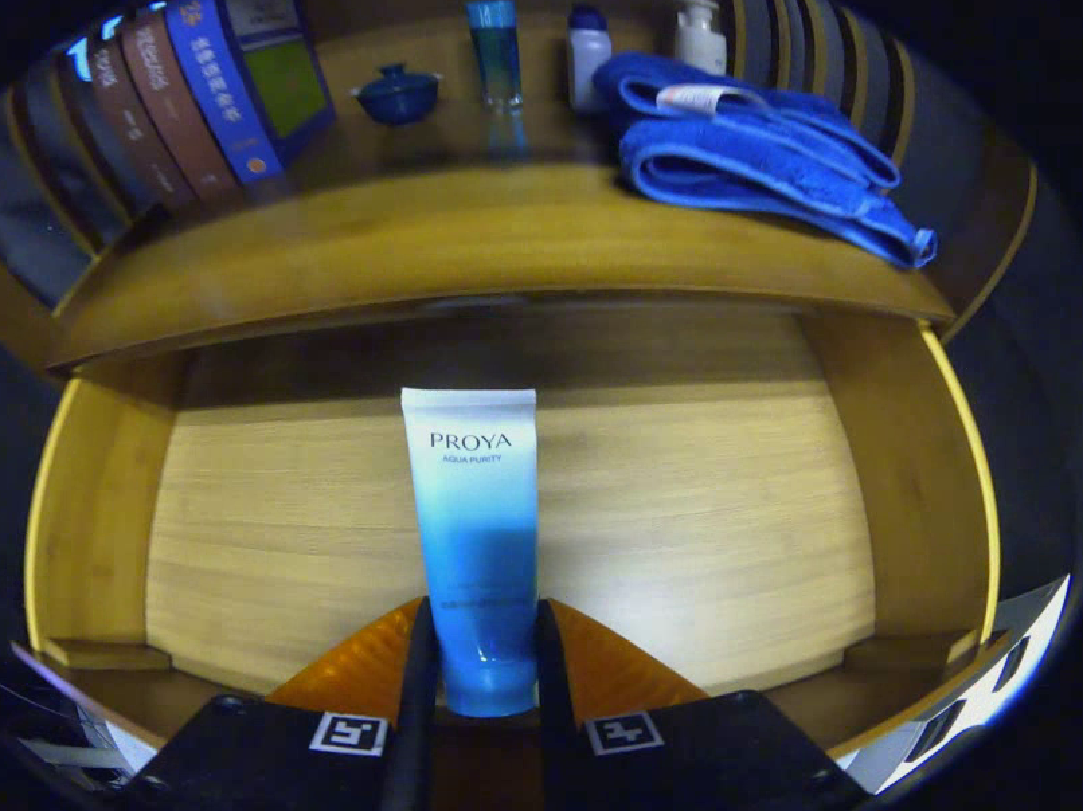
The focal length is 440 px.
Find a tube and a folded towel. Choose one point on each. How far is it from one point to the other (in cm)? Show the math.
Tube: at (474, 536), depth: about 12.6 cm
Folded towel: at (749, 147), depth: about 12.5 cm
Difference in the image plane: about 21.4 cm
Depth difference = 12.6 - 12.5 = 0.1 cm
Total distance = sqrt(difference in the image plane^2 + depth difference^2) = sqrt(21.4^2 + 0.1^2) = 21.4 cm
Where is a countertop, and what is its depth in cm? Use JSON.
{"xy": [426, 234], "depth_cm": 17.5}
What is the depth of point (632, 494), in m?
0.236
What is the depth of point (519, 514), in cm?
12.7
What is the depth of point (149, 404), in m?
0.252
